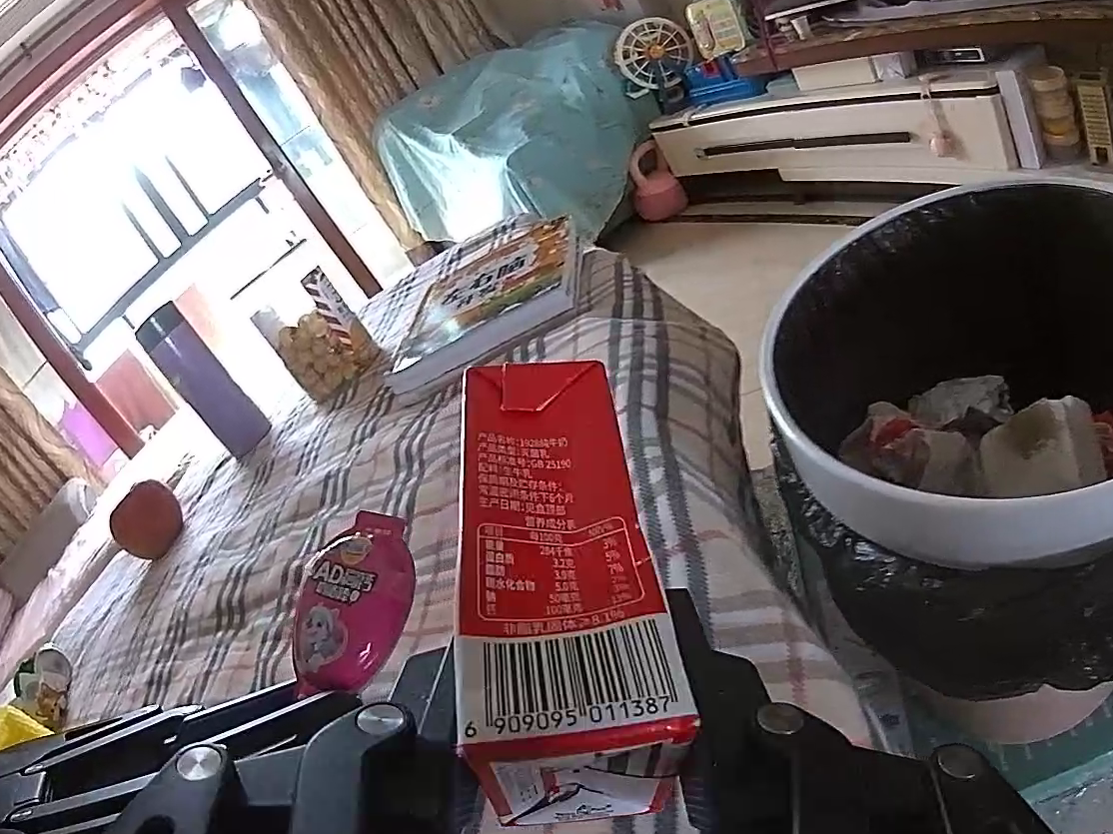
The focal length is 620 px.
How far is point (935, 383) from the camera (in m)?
0.277
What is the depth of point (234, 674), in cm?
30.9
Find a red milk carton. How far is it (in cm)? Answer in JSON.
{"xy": [578, 717], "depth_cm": 7.3}
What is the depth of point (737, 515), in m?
0.213
